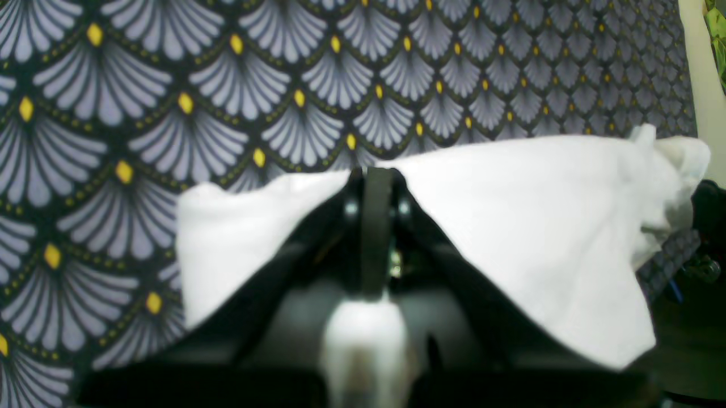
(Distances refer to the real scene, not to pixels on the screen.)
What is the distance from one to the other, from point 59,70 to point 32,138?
0.020m

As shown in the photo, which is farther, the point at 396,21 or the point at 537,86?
the point at 537,86

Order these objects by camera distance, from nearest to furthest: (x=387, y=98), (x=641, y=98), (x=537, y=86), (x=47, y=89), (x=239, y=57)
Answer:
(x=47, y=89)
(x=239, y=57)
(x=387, y=98)
(x=537, y=86)
(x=641, y=98)

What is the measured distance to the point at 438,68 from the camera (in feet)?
0.516

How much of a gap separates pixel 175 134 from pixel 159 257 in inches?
1.54

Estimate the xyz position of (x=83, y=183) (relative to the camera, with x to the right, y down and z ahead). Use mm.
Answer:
(-81, -7, 86)

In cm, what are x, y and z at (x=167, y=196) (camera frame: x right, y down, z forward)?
(-6.3, -0.3, 9.6)

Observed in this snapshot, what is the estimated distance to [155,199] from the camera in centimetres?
9.5

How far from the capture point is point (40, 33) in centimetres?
8.1

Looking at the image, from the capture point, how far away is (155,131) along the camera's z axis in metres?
0.095

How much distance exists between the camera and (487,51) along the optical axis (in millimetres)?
178

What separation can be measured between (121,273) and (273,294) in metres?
0.058

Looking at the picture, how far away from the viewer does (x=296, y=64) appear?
118 millimetres

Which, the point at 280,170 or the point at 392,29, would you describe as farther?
the point at 392,29

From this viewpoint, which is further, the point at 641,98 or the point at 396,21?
the point at 641,98

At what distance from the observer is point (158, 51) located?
95mm

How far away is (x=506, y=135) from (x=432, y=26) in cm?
7.8

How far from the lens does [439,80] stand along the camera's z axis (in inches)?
6.21

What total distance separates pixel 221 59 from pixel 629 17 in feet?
1.192

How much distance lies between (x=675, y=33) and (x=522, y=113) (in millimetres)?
330

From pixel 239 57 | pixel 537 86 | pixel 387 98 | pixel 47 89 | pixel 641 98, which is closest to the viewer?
pixel 47 89

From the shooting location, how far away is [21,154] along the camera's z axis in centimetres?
7.9

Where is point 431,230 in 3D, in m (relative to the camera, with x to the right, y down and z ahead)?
(0.018, 0.007, 0.088)
